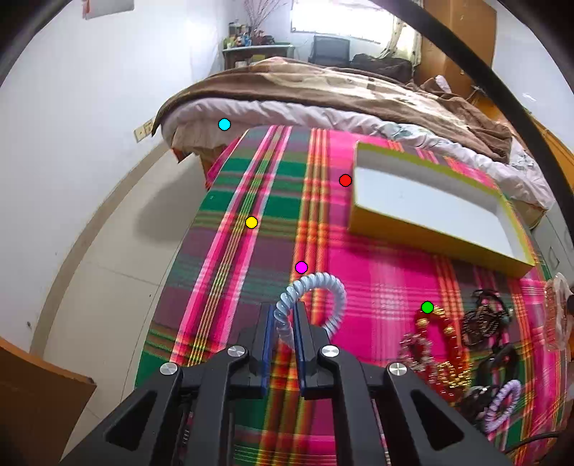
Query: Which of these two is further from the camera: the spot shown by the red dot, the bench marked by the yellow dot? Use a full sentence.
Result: The spot shown by the red dot is the farther one.
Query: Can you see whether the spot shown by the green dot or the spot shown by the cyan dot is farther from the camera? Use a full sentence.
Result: My answer is the spot shown by the cyan dot.
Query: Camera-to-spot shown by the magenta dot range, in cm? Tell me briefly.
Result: 18.5cm or so.
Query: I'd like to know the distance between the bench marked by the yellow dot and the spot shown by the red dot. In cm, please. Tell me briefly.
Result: roughly 13.4cm
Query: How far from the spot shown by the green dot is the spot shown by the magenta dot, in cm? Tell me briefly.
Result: It comes to 11.5cm.
